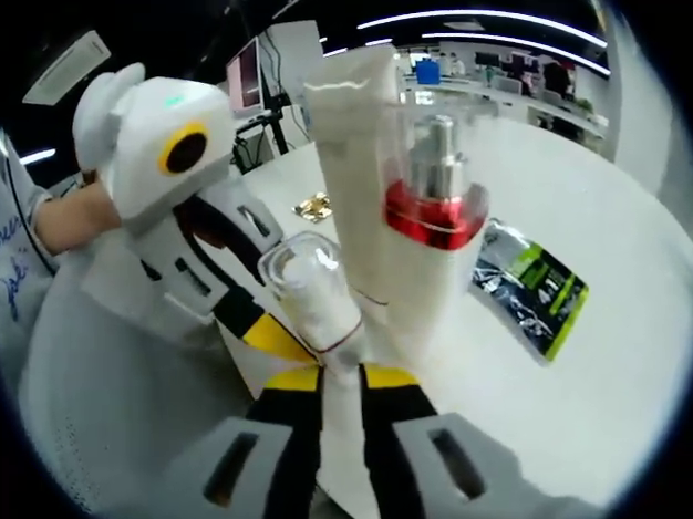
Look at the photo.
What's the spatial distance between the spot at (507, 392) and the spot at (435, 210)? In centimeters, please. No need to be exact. 15 centimeters
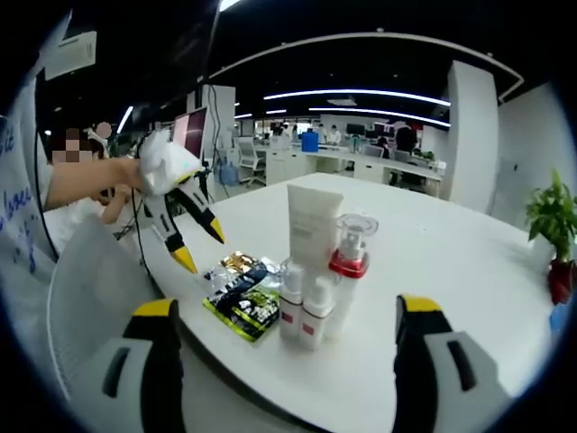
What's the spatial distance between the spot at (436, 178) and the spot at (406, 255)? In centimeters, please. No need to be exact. 224 centimeters
